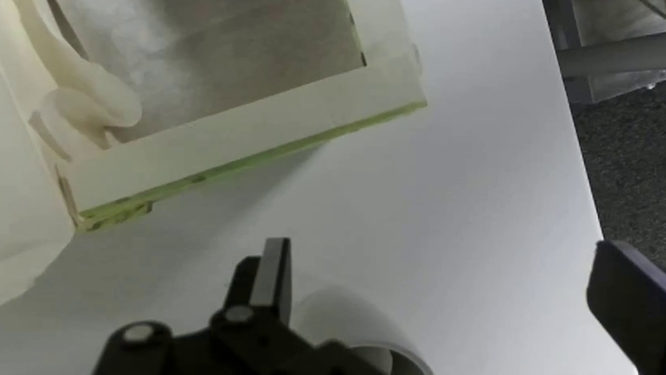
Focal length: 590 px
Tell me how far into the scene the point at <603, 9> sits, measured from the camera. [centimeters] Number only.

98.6

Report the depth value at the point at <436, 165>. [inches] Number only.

13.3

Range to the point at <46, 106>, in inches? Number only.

7.9

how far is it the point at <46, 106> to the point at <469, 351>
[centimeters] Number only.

26.8

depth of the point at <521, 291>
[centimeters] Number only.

35.1

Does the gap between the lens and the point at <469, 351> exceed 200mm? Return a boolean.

True

